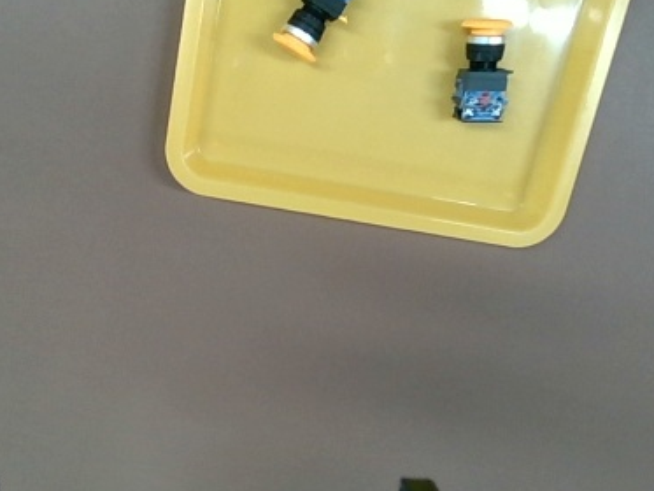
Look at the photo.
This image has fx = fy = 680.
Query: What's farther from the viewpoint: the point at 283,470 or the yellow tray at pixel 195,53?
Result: point at 283,470
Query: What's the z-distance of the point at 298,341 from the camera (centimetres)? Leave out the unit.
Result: 62.1
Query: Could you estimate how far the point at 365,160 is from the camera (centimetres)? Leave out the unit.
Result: 58.4
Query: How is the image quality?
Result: The image is a little soft and grainy, with bright glare at the top right.
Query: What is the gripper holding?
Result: Nothing visible
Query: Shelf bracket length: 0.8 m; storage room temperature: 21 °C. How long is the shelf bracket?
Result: 0.8 m
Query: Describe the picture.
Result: A yellow tray holding two black push-button switches with orange caps sits on a plain grey-brown surface, with a small dark object at the bottom edge.
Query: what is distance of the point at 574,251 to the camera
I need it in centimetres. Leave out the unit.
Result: 62.9
